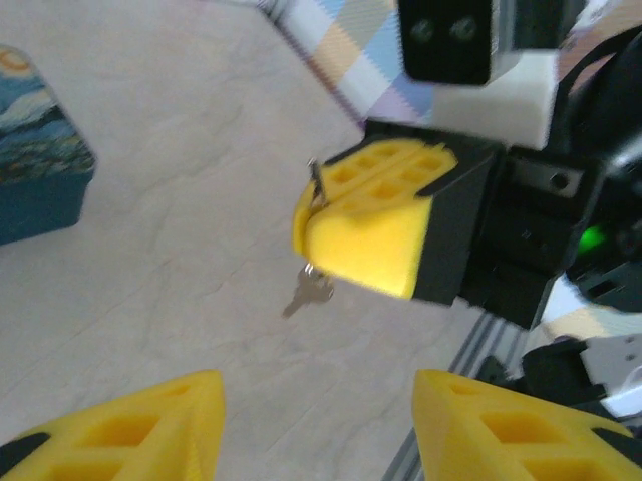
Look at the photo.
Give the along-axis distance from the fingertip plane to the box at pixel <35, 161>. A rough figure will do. Approx. 20 centimetres.
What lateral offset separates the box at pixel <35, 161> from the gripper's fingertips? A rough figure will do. 19 centimetres to the left.
